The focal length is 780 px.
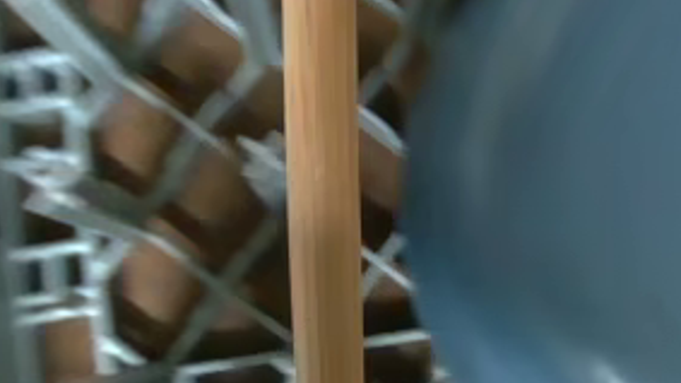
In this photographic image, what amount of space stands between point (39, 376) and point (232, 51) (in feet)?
0.434

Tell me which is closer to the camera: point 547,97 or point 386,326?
point 547,97

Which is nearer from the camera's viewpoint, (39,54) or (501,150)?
(501,150)

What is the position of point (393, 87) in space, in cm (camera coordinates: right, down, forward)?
(1.8, -3.5, 27.5)

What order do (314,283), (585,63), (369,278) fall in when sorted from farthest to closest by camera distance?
1. (369,278)
2. (585,63)
3. (314,283)

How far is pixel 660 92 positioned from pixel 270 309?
147 mm

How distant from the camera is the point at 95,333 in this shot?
0.266 meters

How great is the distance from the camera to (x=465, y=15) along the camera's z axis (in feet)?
0.673

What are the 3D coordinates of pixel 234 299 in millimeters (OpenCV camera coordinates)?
(-36, 37, 263)

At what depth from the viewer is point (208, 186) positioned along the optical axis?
278 millimetres

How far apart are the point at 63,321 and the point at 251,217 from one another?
7.5cm

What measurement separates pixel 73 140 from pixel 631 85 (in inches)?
7.21

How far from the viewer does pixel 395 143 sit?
0.271 metres

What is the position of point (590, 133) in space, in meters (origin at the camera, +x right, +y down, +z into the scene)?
(0.056, -0.013, 0.174)

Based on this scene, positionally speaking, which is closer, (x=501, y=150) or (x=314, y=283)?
(x=314, y=283)

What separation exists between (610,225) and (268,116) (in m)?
0.140

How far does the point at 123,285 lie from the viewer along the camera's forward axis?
27.3cm

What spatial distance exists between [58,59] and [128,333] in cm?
9.7

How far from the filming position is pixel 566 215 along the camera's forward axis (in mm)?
174

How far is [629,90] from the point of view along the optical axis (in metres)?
0.175

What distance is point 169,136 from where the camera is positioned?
279 millimetres

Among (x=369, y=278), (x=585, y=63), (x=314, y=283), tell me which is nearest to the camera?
(x=314, y=283)

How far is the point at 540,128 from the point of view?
178mm
